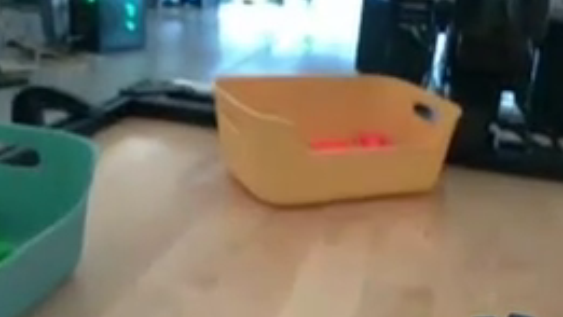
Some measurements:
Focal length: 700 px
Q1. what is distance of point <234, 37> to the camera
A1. 502.5 centimetres

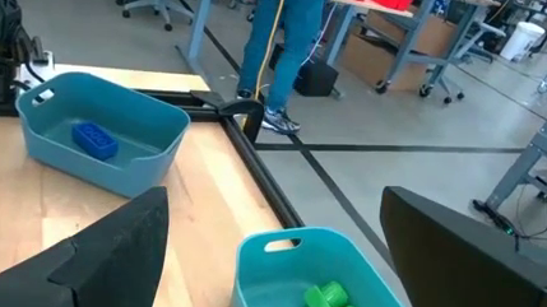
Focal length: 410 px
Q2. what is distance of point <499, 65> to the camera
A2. 533.0 centimetres

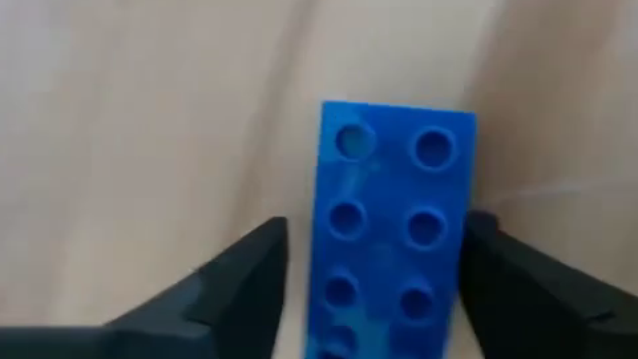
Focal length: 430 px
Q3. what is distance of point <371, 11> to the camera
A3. 10.4 centimetres

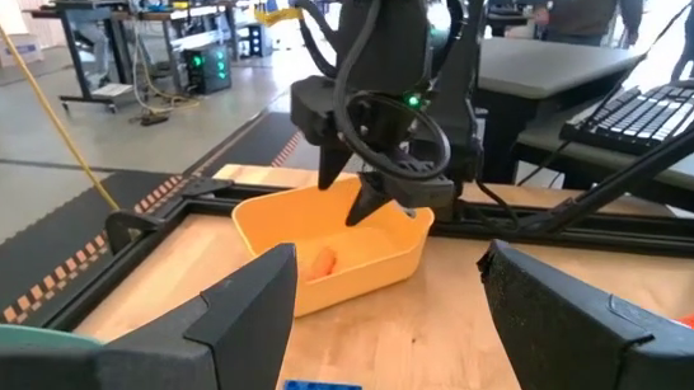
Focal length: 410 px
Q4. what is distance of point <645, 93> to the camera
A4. 85.6 centimetres

